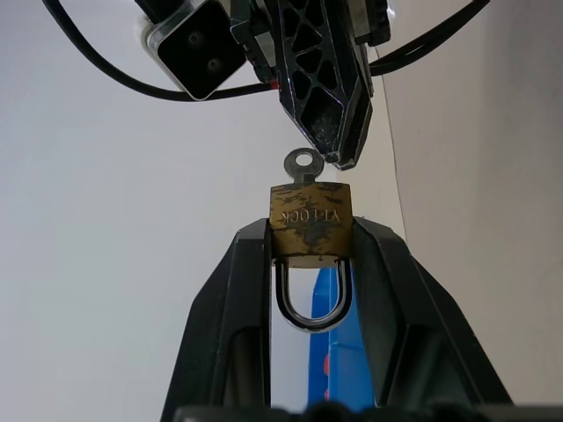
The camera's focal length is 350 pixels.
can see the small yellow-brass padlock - yes
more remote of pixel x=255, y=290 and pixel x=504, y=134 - pixel x=504, y=134
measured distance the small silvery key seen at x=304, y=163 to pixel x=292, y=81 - 1.0 inches
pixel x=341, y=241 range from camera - 3.7 inches
